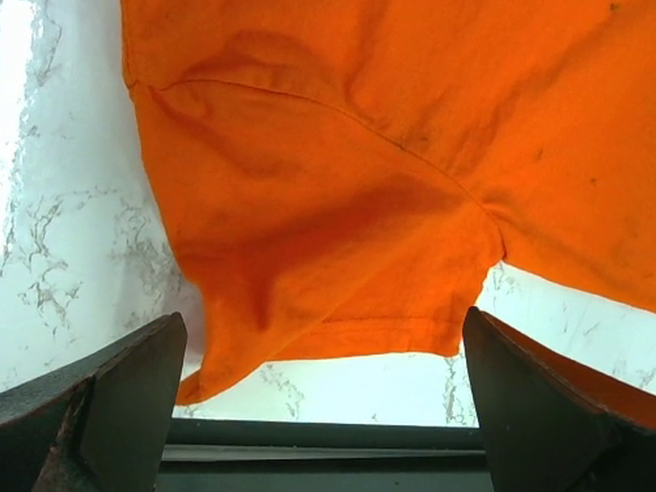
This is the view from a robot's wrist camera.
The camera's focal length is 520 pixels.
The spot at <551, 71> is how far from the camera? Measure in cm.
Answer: 25cm
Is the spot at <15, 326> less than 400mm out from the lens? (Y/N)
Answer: Y
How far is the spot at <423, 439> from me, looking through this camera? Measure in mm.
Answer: 313mm
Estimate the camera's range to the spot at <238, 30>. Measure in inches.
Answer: 8in
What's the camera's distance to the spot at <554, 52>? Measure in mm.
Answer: 247mm
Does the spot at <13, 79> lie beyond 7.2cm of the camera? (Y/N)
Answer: Y
